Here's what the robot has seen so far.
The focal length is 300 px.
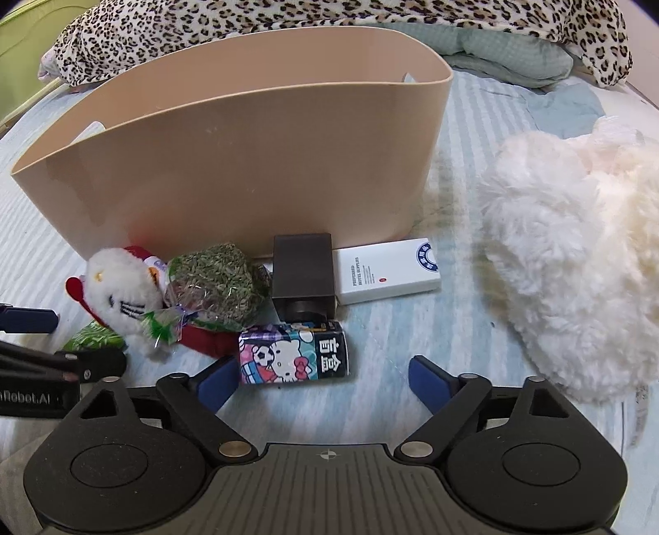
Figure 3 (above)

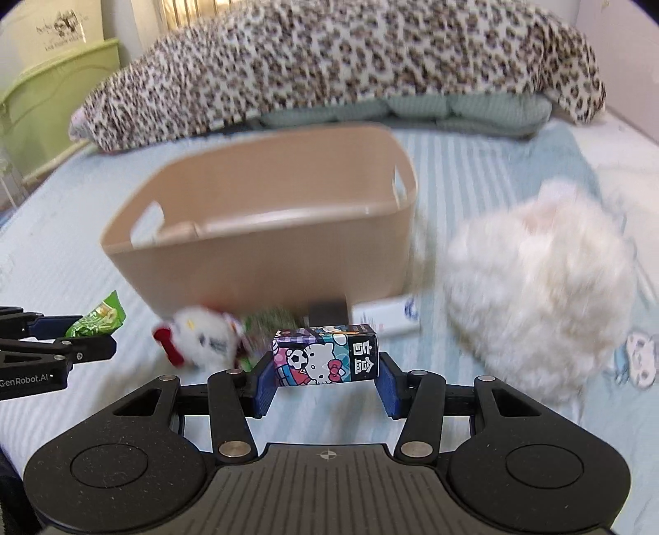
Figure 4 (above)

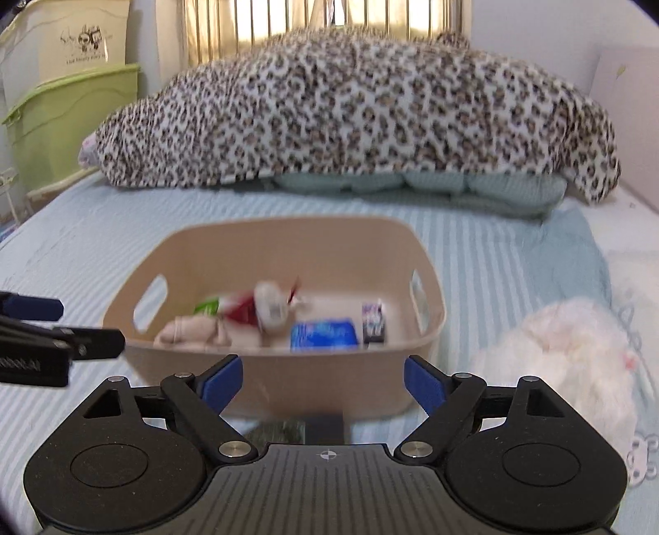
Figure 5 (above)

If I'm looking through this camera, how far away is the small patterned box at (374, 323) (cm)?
33.7 centimetres
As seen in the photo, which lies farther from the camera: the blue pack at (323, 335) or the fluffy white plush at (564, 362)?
the blue pack
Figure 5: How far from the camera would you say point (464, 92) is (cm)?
44.7 centimetres
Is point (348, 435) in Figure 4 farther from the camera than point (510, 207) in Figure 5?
no
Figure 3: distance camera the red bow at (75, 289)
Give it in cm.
14.6 centimetres
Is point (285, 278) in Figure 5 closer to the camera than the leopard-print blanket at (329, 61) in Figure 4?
yes
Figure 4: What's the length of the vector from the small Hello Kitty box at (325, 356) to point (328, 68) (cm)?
60.0 centimetres
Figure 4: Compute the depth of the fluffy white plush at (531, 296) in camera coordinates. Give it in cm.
17.4 centimetres
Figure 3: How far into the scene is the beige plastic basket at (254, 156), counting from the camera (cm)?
12.5 centimetres
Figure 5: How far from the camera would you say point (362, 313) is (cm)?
35.2 centimetres
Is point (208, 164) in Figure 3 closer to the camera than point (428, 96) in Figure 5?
yes
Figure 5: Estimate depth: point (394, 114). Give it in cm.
50.1 centimetres
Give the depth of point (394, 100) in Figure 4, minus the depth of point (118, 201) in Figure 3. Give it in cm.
42.9 centimetres
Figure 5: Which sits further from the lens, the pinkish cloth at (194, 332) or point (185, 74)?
point (185, 74)
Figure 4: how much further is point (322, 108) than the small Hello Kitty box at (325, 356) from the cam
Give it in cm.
46.8 centimetres
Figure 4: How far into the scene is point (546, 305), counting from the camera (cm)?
16.4 centimetres
